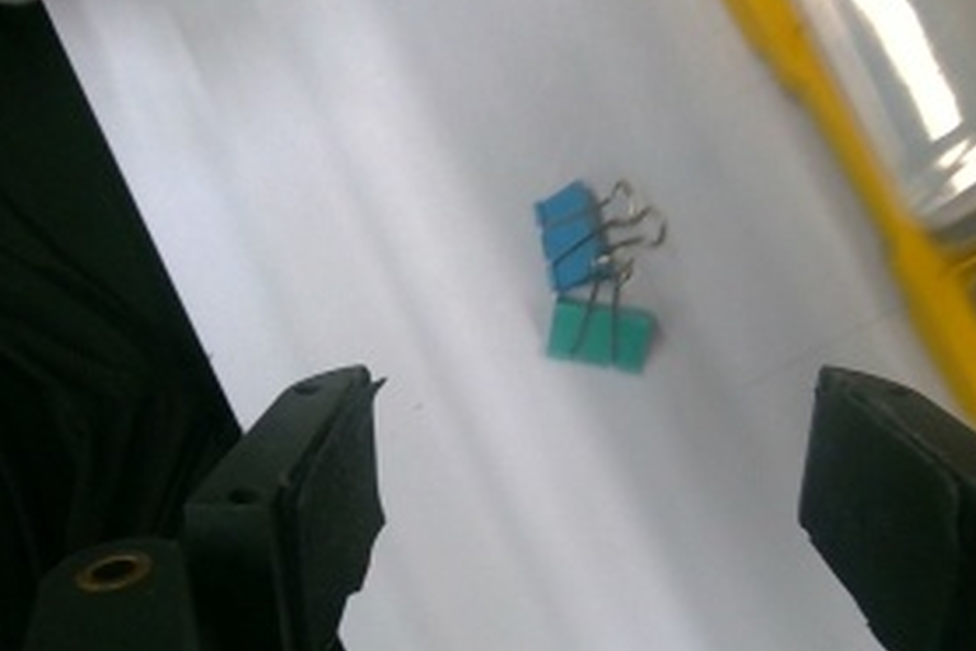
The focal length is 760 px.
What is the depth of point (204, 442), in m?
0.424
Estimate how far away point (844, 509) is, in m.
0.095
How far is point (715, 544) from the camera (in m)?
0.336
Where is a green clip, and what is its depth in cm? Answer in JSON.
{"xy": [596, 327], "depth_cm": 33.3}
